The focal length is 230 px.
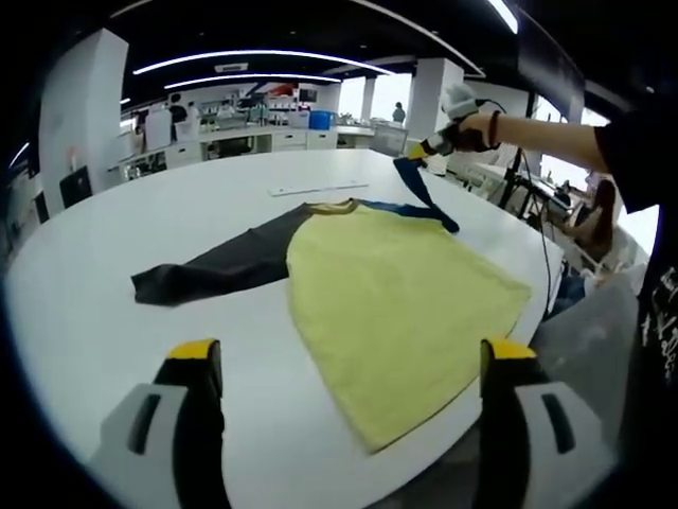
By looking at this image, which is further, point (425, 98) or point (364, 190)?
point (425, 98)

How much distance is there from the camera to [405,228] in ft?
1.45

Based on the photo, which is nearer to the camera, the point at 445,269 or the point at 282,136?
the point at 445,269

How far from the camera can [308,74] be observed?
5058mm

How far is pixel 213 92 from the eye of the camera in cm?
414.5

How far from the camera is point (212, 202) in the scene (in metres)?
0.48

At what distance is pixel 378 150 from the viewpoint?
270.9cm

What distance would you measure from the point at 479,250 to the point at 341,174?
0.51 metres

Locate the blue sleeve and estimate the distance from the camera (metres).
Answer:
(423,191), 0.439 metres

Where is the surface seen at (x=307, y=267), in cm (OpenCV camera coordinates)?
(-5.7, 2.5, 31.0)

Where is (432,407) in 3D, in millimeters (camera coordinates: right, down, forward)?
(78, 147, 159)

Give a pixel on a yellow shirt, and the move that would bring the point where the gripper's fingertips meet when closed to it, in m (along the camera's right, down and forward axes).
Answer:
(392, 308), offset (0.057, 0.021, 0.141)

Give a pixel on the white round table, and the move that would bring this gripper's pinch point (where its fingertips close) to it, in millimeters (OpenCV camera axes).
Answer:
(212, 202), offset (-338, -170, 354)

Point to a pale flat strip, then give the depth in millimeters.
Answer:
(319,189), 591 millimeters

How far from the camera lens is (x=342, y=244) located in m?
0.37

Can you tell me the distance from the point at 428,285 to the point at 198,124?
8.286 feet

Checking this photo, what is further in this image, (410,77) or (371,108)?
(371,108)

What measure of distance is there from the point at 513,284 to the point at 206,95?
23.223 ft

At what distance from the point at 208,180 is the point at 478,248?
0.80 meters

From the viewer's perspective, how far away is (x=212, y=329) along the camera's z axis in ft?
0.68

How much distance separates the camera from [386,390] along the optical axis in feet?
0.57

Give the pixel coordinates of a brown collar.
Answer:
(334, 208)
